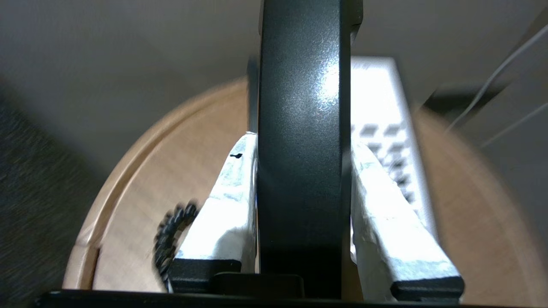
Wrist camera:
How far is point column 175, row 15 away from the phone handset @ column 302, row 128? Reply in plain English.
Between point column 175, row 15 and the phone handset @ column 302, row 128, the distance is 34.4cm.
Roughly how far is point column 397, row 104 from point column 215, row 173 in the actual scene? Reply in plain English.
A string stretched from point column 397, row 104 to point column 215, row 173 would measure 19.0cm.
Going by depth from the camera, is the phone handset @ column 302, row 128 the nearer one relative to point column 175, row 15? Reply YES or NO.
YES
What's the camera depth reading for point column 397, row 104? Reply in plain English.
Point column 397, row 104 sits 26.9cm from the camera.
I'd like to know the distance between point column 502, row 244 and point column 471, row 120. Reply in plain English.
The distance from point column 502, row 244 to point column 471, row 120 is 61.8cm.
